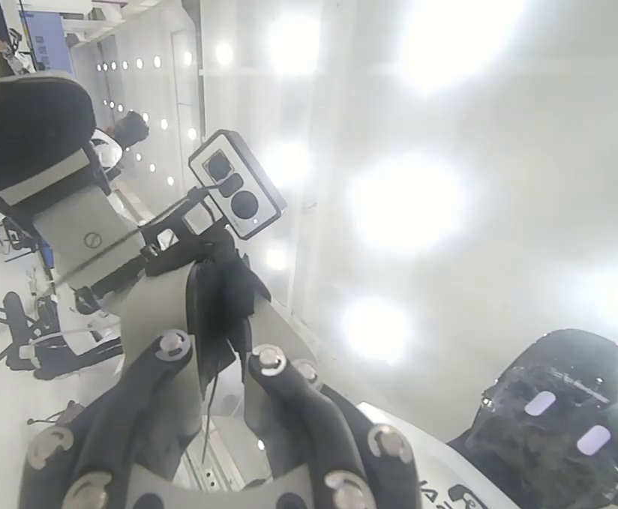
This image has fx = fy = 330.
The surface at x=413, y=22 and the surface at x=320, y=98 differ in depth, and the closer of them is the surface at x=413, y=22.
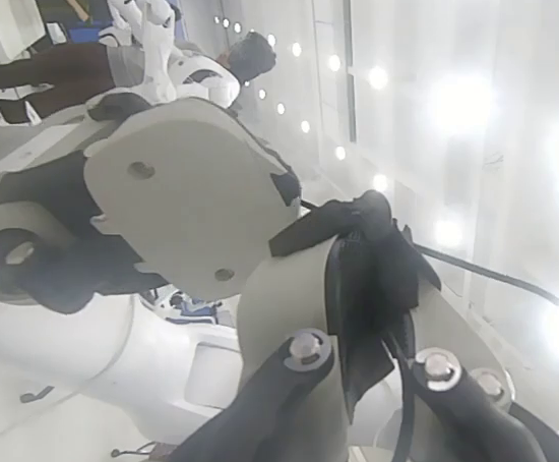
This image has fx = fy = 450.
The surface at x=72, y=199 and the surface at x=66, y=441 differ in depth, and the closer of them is the surface at x=72, y=199.
